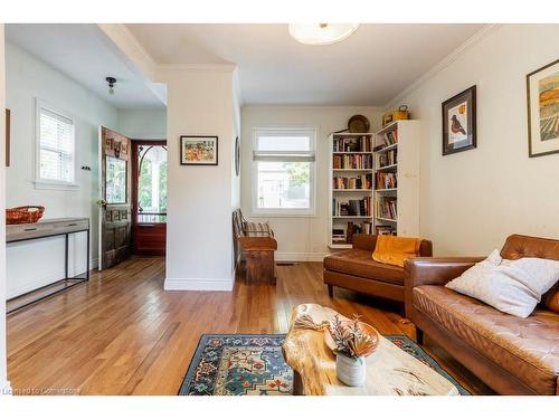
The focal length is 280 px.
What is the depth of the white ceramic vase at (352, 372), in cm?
98.7
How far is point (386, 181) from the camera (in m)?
4.11
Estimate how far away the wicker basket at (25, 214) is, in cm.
268.9
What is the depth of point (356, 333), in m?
1.02
